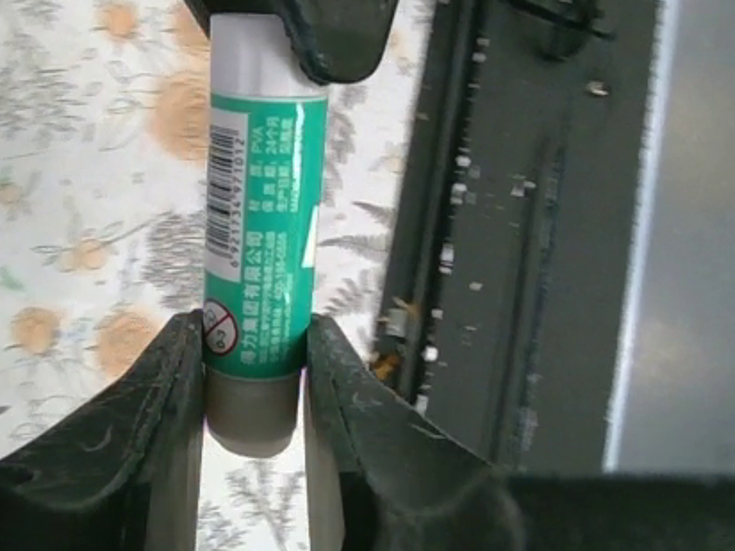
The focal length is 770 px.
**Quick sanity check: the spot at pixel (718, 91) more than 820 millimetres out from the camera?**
No.

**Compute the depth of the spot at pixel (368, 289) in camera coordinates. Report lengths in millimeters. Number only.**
378

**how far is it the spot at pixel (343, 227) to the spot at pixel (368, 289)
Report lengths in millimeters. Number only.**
33

